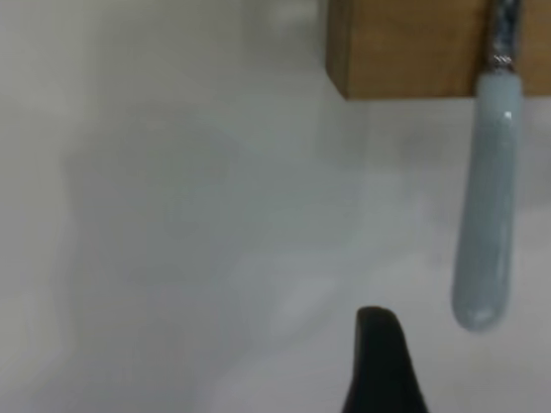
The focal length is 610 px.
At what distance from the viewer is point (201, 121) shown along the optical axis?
0.176 metres

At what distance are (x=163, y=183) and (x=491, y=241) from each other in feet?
0.311

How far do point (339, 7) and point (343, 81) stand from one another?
21mm

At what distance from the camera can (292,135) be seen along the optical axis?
0.180 metres

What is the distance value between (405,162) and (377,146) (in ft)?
0.036

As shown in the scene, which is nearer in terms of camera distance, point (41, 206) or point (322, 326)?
point (41, 206)

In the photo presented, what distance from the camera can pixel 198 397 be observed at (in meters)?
0.214

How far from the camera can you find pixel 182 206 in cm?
18.6

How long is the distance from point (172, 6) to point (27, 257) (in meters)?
0.088

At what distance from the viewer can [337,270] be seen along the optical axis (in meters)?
0.198

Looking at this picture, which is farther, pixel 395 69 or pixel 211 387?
pixel 211 387

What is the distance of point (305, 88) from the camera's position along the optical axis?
175mm

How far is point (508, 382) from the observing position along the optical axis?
0.727 ft

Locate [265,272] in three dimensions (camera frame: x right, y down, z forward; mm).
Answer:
(-3, 22, 197)

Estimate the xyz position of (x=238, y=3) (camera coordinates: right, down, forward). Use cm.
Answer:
(-1.0, -5.5, 16.5)

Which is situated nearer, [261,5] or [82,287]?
[261,5]

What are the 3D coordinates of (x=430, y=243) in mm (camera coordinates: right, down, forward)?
(50, 12, 197)

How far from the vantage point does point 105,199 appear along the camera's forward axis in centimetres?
18.3

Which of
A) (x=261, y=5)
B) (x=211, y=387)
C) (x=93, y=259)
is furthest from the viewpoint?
(x=211, y=387)

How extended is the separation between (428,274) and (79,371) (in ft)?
0.398

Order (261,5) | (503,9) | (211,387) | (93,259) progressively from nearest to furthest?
(503,9) < (261,5) < (93,259) < (211,387)

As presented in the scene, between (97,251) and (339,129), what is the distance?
3.28 inches

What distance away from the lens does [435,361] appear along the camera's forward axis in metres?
0.215
